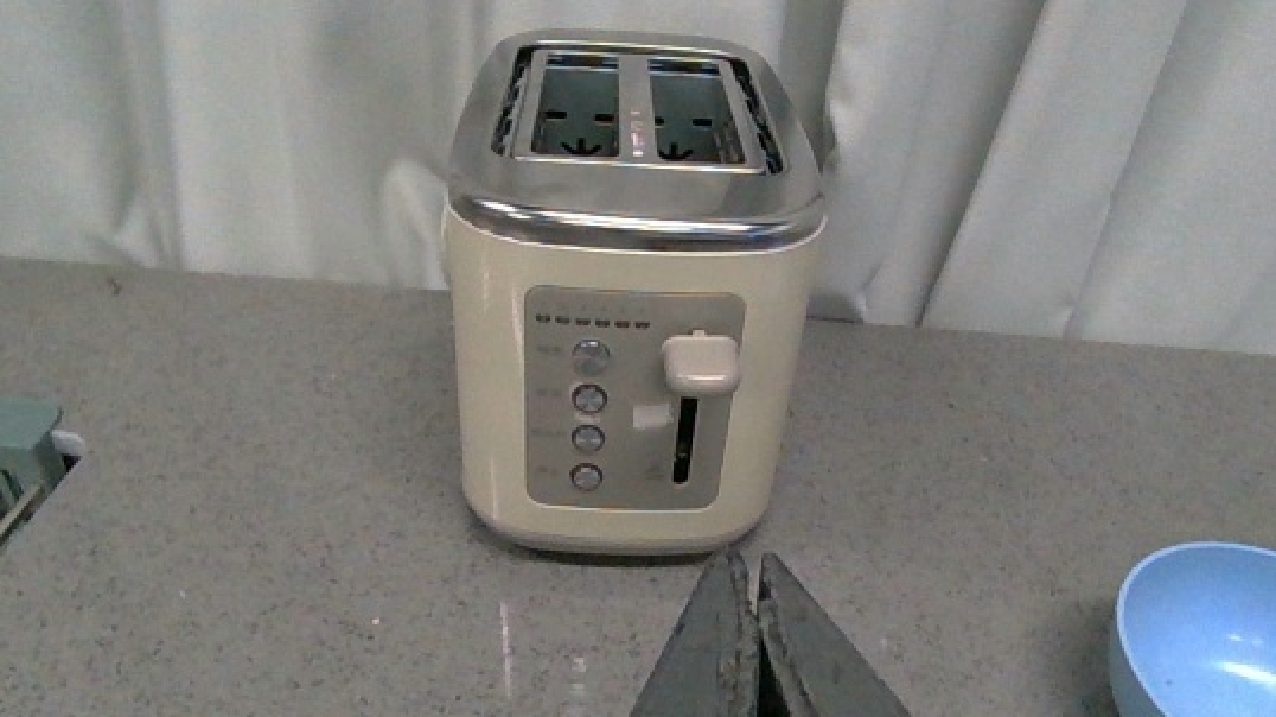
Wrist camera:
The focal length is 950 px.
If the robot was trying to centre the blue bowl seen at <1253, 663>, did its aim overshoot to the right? no
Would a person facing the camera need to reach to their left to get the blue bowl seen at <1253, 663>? yes
